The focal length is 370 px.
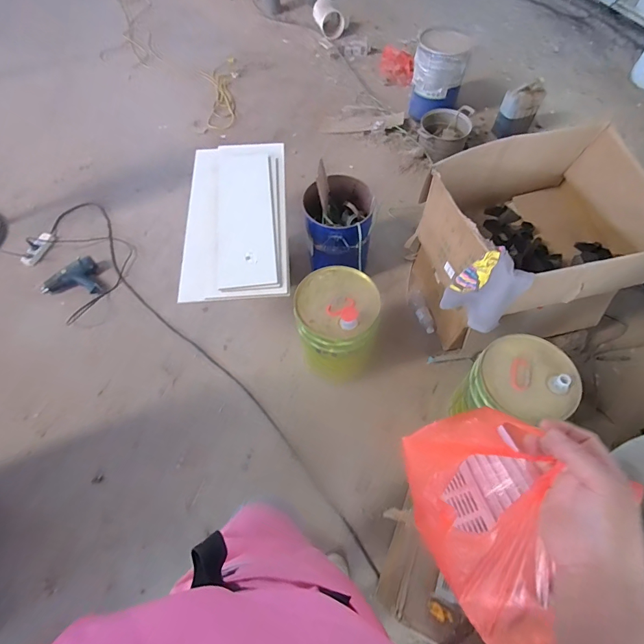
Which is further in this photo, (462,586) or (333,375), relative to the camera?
(333,375)

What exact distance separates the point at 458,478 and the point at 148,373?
1314 mm

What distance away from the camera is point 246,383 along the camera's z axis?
1.474m

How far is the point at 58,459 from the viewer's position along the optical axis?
4.199 ft

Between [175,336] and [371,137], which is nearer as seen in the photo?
[175,336]

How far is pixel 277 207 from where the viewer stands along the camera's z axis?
4.551ft

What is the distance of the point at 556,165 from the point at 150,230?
5.669ft

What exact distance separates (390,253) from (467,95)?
1100 millimetres

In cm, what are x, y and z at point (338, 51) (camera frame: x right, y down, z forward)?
(11.0, -172.0, 242.3)

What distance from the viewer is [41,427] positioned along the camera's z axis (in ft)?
4.443

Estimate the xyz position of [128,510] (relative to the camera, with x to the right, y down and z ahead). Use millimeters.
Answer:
(-643, 631, 1211)

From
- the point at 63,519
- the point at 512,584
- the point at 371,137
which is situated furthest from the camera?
the point at 371,137

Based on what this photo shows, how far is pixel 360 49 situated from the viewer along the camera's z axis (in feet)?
7.886

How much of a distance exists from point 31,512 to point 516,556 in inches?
56.18

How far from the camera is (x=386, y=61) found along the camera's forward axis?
229.4 cm

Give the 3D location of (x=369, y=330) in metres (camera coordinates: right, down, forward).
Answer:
(0.152, 0.029, 1.140)

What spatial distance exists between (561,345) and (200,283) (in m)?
1.356

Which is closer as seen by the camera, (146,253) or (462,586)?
(462,586)

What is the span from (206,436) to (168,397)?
225mm

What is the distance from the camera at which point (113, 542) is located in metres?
1.140

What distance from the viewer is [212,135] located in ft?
7.015

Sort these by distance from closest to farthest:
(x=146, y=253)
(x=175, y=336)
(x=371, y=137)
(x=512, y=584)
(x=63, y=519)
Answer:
(x=512, y=584) < (x=63, y=519) < (x=175, y=336) < (x=146, y=253) < (x=371, y=137)

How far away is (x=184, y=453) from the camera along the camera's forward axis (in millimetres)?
1336
